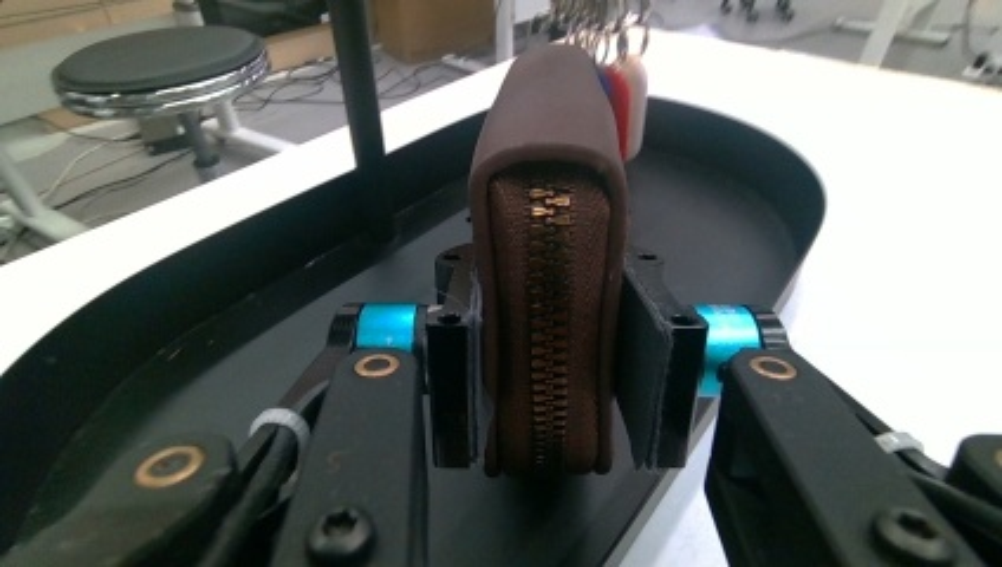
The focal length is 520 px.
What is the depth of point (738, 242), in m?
0.211
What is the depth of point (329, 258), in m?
0.201
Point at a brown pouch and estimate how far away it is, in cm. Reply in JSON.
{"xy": [547, 178], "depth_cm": 7.4}
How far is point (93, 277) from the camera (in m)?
0.218
